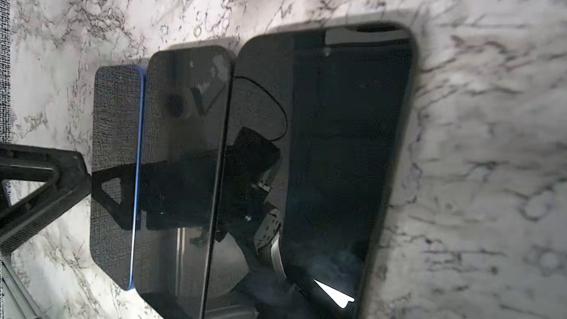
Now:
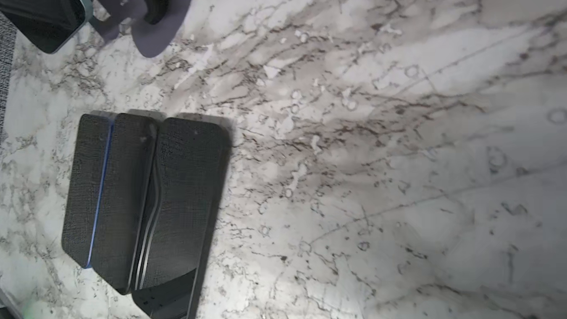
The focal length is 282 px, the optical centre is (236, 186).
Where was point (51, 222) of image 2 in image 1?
[75, 222]
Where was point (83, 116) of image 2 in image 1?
[99, 73]
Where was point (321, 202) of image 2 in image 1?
out of view
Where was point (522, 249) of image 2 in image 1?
out of view
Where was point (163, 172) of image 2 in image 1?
[249, 142]
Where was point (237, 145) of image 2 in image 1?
[434, 66]
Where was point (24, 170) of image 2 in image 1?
hidden
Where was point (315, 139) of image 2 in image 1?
out of view
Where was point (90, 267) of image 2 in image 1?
[132, 289]
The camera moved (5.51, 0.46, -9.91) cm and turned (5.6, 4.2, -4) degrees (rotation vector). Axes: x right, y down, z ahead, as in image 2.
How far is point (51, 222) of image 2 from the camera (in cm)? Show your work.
Match in image 1: (75, 222)
Lens distortion: small
Corrected for the turn = (75, 222) rotated by (-5.6, -4.2, 4) degrees = (40, 240)
Parallax in y = 240 − 222 = 18 px
Pixels from centre = 240 − 186 = 54 px
Depth = (focal length × move down − pixels from centre × move ahead) / parallax = (282 × 0.46 − 54 × (-9.91)) / 18 = (129.72 − (-535.14)) / 18 = 664.86 / 18 = 36.9 cm
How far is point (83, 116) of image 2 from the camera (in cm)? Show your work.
Match in image 1: (99, 73)
Lens distortion: small, but non-square pixels can throw off triangulation
Depth by eye ≈ 30.7 cm
